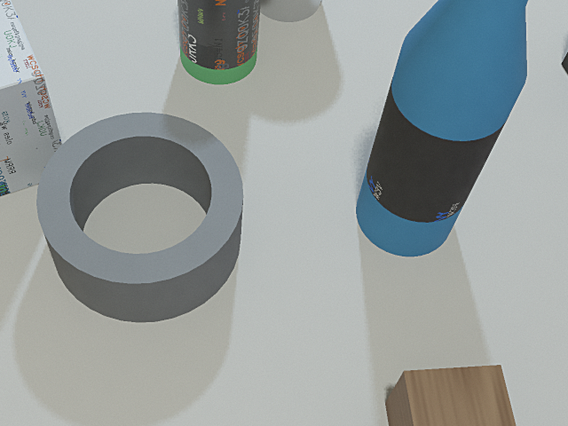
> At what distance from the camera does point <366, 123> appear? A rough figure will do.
525 mm.
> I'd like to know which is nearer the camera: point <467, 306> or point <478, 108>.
Point <478, 108>.
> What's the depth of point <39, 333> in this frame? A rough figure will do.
431 mm.
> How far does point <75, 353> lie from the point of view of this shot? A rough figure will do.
426 mm.
